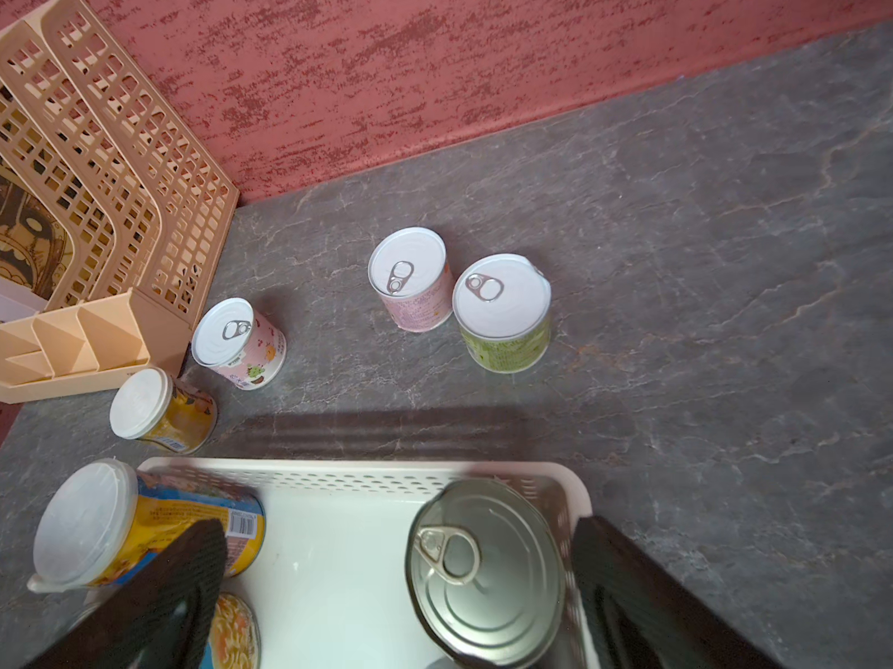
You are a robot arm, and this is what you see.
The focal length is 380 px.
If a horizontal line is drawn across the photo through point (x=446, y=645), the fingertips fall above it.
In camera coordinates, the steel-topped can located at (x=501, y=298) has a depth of 0.30 meters.
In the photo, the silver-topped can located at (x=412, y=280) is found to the right of the gripper.
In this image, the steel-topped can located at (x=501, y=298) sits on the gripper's right.
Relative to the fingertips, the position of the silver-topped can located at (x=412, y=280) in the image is higher.
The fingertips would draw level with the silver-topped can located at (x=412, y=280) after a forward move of 0.26 meters.
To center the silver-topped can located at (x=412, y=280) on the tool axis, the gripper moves 0.02 meters right and 0.03 meters down.
